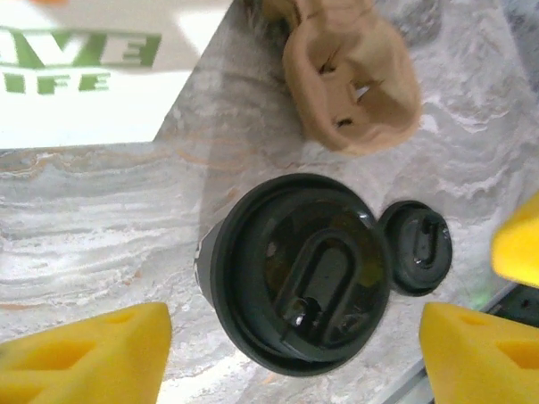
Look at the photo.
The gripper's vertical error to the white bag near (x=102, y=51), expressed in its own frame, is six centimetres up.
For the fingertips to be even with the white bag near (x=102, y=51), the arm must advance six centimetres.
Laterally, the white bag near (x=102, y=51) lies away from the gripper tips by six centimetres to the left.
